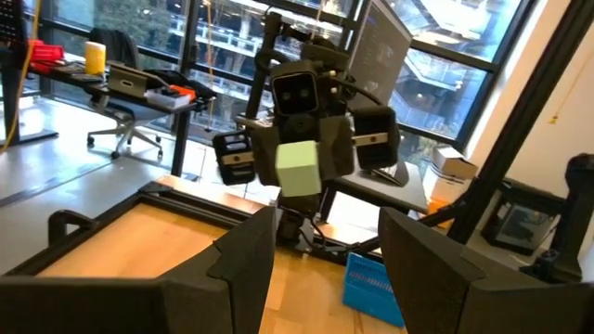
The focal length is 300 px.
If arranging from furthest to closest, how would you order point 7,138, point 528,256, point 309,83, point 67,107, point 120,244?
point 67,107 > point 528,256 > point 7,138 > point 120,244 > point 309,83

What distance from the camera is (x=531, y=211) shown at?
2962 mm

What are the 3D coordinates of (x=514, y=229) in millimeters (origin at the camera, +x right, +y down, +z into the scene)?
(2200, 613, 3043)

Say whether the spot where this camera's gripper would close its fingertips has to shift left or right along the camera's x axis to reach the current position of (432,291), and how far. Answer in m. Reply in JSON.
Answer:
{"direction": "right", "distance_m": 0.021}

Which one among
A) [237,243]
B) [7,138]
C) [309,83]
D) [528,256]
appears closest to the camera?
[237,243]

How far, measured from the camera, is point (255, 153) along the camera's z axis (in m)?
0.335

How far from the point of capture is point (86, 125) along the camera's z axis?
3205mm

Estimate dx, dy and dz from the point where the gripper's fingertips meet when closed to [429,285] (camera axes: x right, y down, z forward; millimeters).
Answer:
(21, 9, -38)

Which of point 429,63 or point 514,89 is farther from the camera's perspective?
point 429,63

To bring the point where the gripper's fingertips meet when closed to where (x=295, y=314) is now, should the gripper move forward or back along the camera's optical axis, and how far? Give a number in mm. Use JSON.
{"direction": "forward", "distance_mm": 428}

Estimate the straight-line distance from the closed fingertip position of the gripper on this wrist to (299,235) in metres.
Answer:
0.619

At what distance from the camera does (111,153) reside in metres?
2.762

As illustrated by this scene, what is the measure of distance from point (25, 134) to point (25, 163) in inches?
23.01

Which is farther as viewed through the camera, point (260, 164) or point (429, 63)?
point (429, 63)

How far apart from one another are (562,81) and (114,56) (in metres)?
3.841

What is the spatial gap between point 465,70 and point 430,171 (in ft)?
3.678

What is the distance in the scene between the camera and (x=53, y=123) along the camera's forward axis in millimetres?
3023

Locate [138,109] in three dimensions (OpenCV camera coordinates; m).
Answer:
(-1.472, -0.548, 2.726)

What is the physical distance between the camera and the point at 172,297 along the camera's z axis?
39 millimetres

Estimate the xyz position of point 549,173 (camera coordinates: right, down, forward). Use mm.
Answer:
(2310, 29, 2742)

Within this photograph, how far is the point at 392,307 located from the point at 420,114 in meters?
3.111

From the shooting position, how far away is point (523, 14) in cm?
280.6

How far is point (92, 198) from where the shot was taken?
2107 mm

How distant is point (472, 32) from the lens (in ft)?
9.917

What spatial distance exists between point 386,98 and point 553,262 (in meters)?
0.859

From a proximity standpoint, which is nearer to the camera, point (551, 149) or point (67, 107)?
point (551, 149)

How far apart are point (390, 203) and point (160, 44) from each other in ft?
11.103
